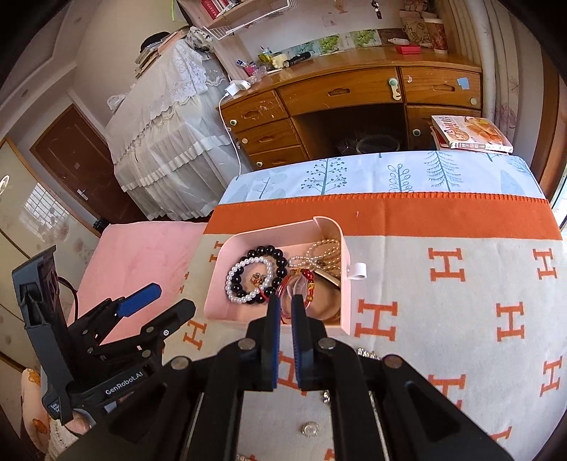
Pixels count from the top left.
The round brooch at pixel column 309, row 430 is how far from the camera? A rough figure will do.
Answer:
The depth is 17 centimeters.
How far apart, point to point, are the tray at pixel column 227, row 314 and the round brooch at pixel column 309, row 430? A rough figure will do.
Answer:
It comes to 19 centimeters.
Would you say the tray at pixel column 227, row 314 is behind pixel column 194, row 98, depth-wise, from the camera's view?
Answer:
No.
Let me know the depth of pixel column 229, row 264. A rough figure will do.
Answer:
32 centimeters.
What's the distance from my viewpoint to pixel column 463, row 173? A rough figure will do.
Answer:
I'd say 25 centimeters.
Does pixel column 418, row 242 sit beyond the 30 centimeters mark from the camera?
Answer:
No.
